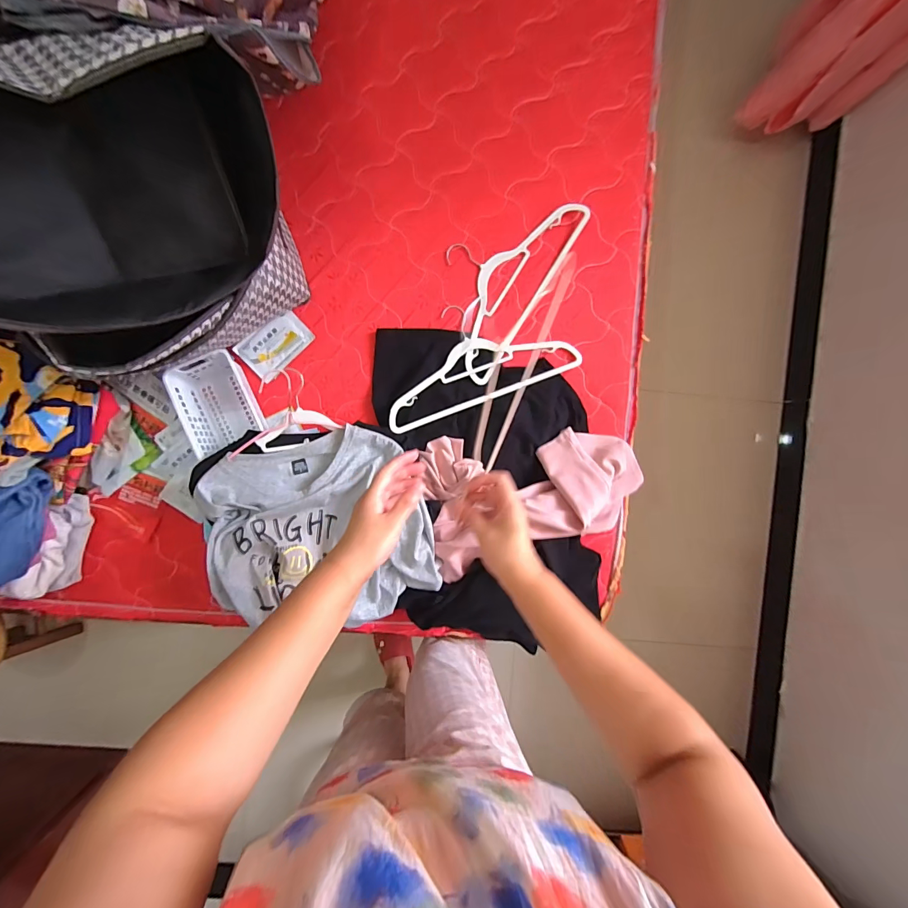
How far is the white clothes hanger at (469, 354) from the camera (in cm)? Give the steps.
Edges: (391, 432), (558, 305)
Actual span: about 41.6 cm
Apparent span = sqrt((558 - 391)^2 + (432 - 305)^2) = 210 px
Focal length: about 400 px
Distance from the camera = focal length * actual span / apparent span = 400 * 41.6 / 210 = 79.2 cm
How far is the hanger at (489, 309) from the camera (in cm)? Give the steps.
Edges: (562, 205), (562, 371)
Actual span: about 33.7 cm
Apparent span = 371 - 205 = 166 px
Distance from the camera = focal length * actual span / apparent span = 400 * 33.7 / 166 = 81.2 cm
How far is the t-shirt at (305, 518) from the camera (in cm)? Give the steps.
Edges: (204, 521), (431, 521)
Actual span: about 41.9 cm
Apparent span = 431 - 204 = 227 px
Distance from the camera = focal length * actual span / apparent span = 400 * 41.9 / 227 = 73.8 cm
